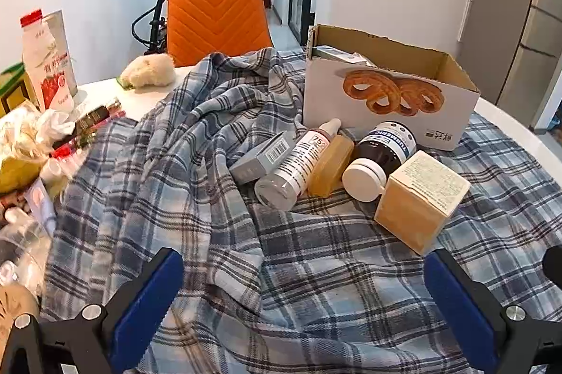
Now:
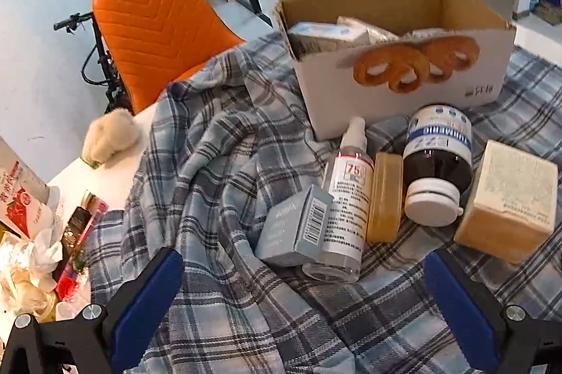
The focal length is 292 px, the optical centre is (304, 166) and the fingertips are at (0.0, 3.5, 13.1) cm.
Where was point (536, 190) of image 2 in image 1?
[444, 188]
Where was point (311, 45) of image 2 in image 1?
[325, 56]
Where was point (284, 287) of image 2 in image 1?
[236, 192]
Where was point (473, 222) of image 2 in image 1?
[387, 196]
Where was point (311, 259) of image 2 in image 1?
[264, 173]
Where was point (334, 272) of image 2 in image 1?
[275, 198]
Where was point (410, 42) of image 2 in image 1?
[390, 75]
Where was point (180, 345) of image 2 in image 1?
[141, 202]
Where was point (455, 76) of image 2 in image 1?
[419, 115]
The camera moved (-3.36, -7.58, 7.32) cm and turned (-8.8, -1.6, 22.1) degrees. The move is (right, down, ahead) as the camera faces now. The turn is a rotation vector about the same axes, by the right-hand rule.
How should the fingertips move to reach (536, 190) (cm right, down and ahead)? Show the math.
In image 1: (444, 188)
Lens distortion: too large to triangulate
Depth ≈ 14.0 cm
Right of the camera ≈ 14.6 cm
Down from the camera ≈ 1.5 cm
Offset = (right, down, depth) − fingertips = (14.6, 1.5, 14.0) − (0.0, 3.5, 13.1) = (14.6, -2.0, 0.9) cm
Between the fingers? no
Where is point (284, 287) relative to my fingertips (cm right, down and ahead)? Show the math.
In image 1: (236, 192)
Lens distortion: small
Without the rotation = (236, 192) rotated by (8.8, 1.6, -22.1) degrees = (251, 170)
Parallax in y = 170 − 287 = -117 px
Pixels from centre = 170 − 166 = 4 px
Depth = (focal length × move down − pixels from centre × move ahead) / parallax = (292 × (-7.58) − 4 × 7.32) / (-117) = (-2213.36 − 29.28) / (-117) = -2242.64 / (-117) = 19.2 cm
Right of the camera ≈ -1.4 cm
Down from the camera ≈ 8.5 cm
Offset = (right, down, depth) − fingertips = (-1.4, 8.5, 19.2) − (0.0, 3.5, 13.1) = (-1.4, 5.0, 6.1) cm
Between the fingers? no
